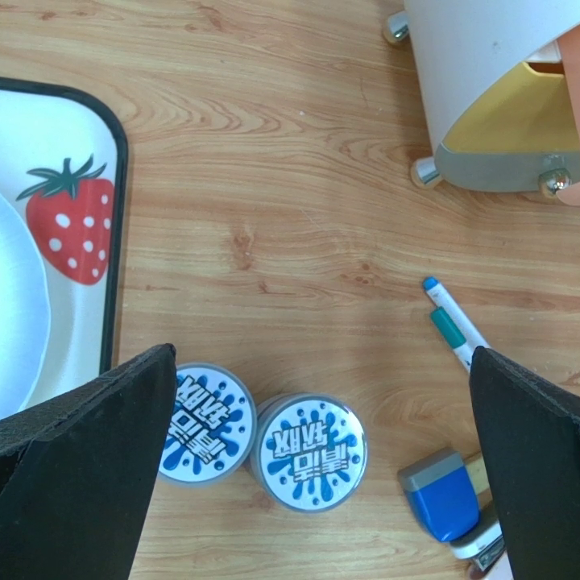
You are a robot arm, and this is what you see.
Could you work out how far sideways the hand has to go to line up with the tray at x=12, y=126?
left 20.4cm
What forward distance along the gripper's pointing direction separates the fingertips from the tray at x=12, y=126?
21.5cm
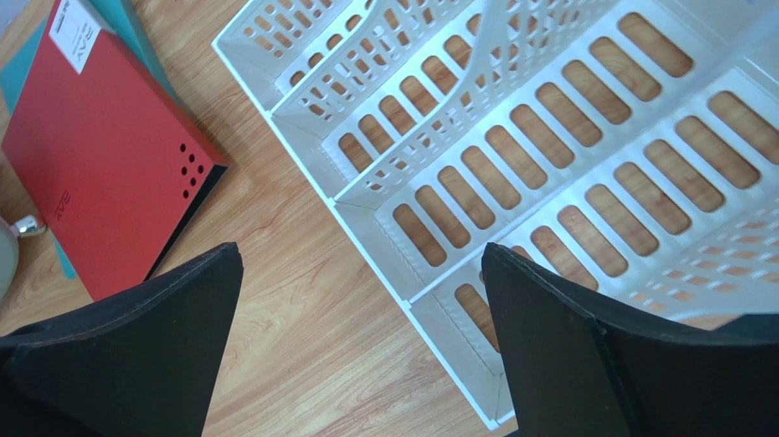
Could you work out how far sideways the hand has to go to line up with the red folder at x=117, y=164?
left 25.0cm
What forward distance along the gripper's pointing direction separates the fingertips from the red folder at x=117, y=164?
21.9cm
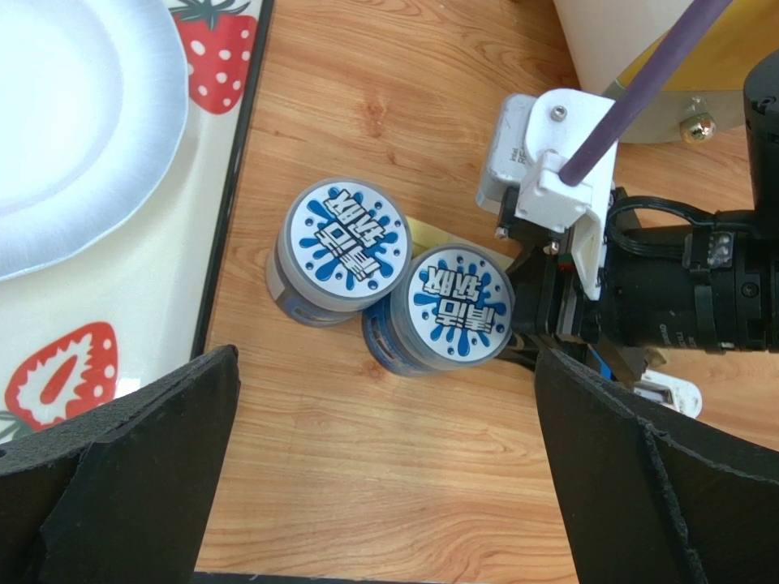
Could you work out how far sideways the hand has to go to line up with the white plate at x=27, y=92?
left 18.9cm
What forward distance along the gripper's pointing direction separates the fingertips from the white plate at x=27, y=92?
17.3cm
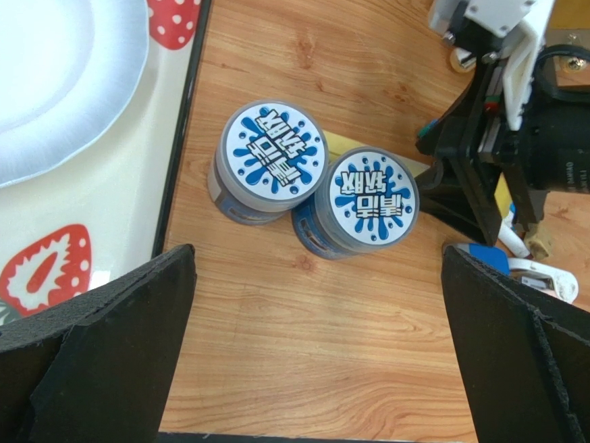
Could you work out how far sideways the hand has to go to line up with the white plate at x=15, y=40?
left 19.0cm
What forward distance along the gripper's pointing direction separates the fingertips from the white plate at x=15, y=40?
16.7cm
